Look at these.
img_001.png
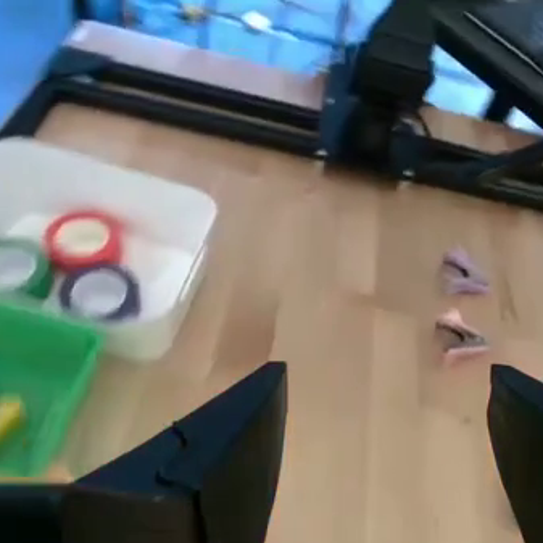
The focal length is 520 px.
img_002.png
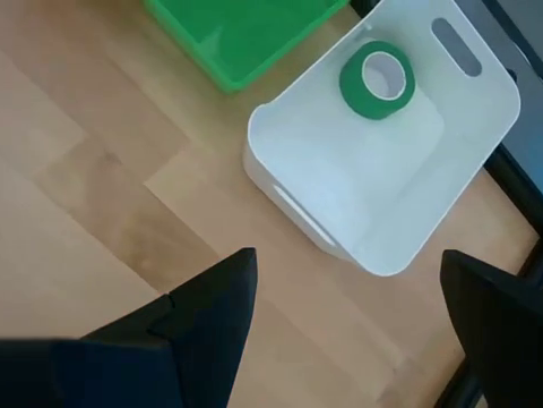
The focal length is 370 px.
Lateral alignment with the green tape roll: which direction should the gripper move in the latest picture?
right

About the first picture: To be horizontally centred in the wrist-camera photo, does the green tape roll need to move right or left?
right

